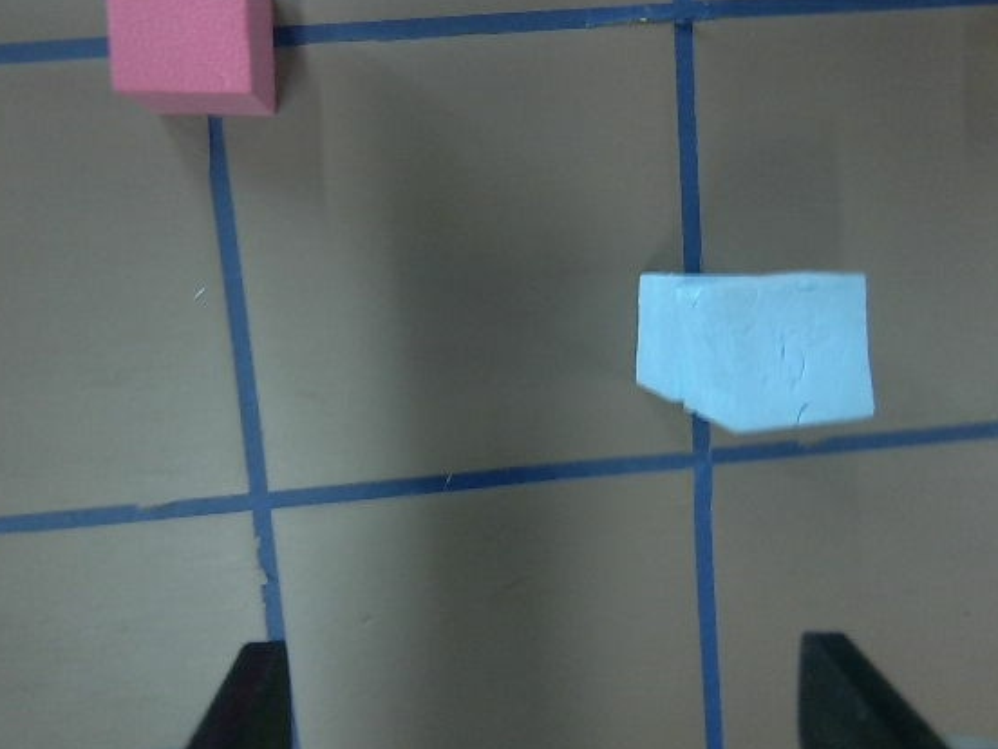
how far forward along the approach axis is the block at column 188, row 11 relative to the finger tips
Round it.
22 centimeters forward.
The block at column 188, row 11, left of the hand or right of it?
Left, judging by the image.
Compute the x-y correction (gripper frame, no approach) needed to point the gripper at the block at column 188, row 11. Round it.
It's 14 centimeters left and 18 centimeters up in the gripper's frame.
